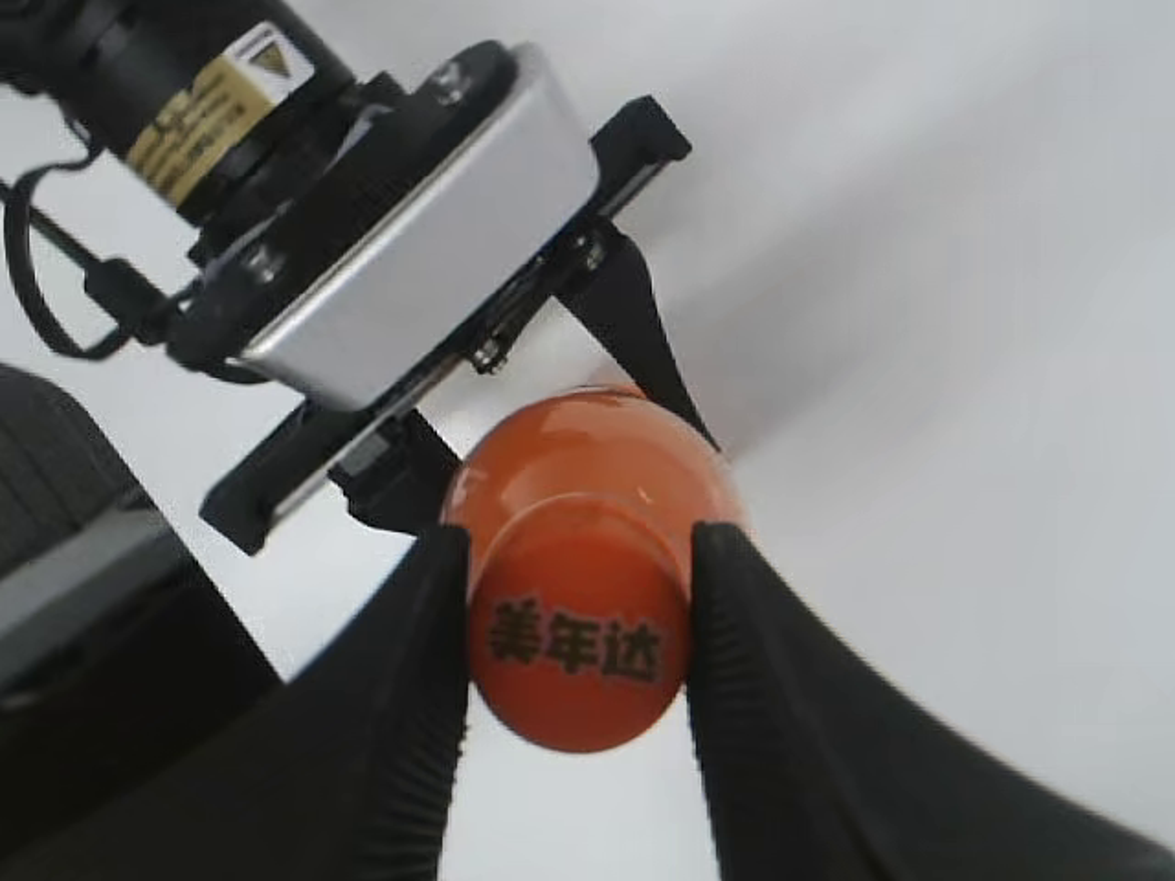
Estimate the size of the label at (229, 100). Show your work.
True size ≈ 4.4 cm
Opposite edges: (146, 181), (288, 43)
Size in pixels = sqrt((288 - 146)^2 + (181 - 43)^2) = 198 px
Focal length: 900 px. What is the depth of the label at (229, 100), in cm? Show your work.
Depth = focal length * true size / size in pixels = 900 * 4.4 / 198 = 20.0 cm
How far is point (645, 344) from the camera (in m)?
0.24
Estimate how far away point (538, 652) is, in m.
0.11
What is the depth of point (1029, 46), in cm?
33.1
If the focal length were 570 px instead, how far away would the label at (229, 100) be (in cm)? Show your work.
Depth = focal length * true size / size in pixels = 570 * 4.4 / 198 = 12.7 cm
